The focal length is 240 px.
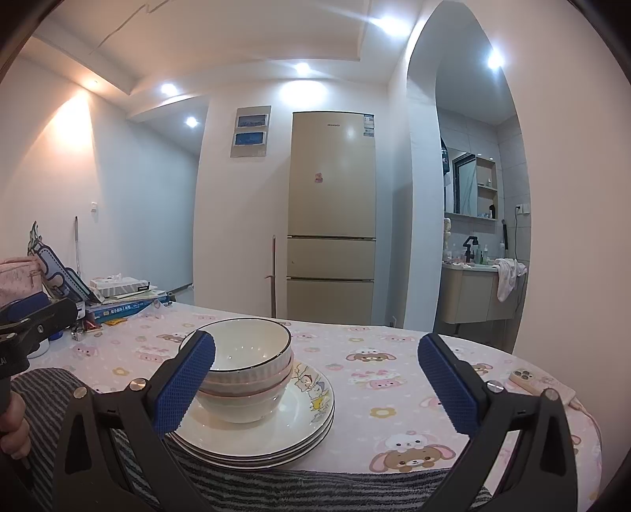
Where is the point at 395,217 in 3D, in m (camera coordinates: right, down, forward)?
(0.638, -0.352, 1.807)

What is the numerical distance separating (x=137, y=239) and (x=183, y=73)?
2.047 meters

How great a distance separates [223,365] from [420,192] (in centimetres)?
155.6

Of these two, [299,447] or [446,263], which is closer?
[299,447]

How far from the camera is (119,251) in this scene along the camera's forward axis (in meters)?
2.157

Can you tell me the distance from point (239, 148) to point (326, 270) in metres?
1.346

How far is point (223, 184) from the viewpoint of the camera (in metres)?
1.904

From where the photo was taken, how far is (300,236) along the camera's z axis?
1.425m

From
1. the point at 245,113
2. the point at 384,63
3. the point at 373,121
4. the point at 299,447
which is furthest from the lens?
the point at 245,113

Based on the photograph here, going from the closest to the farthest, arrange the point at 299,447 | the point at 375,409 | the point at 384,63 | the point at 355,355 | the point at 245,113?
the point at 299,447 → the point at 375,409 → the point at 355,355 → the point at 384,63 → the point at 245,113

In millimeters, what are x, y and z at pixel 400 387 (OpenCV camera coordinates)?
(137, 199, 331)

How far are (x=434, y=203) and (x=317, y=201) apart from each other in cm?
78.7

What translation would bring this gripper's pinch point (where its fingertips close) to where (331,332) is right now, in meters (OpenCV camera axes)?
(0.042, 0.136, 0.454)

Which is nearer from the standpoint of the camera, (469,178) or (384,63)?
(384,63)

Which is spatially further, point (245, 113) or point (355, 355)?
point (245, 113)

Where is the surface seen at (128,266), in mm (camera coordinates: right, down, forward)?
(-2268, 40, 2327)

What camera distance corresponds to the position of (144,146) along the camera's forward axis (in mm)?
2339

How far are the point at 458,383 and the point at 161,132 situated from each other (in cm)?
382.0

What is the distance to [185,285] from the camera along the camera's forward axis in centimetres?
368.1

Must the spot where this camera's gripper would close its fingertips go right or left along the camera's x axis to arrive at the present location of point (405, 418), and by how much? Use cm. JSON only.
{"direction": "right", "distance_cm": 11.9}

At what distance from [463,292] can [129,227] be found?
348.4cm

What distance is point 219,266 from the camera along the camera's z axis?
1957 millimetres

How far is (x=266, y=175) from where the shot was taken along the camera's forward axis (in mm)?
1885

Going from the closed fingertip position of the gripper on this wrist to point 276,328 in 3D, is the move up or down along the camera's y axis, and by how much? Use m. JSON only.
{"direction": "down", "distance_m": 0.038}

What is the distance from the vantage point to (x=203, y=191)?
6.293 ft

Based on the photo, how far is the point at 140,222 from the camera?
252.0 centimetres

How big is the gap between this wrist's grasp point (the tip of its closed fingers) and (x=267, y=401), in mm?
125
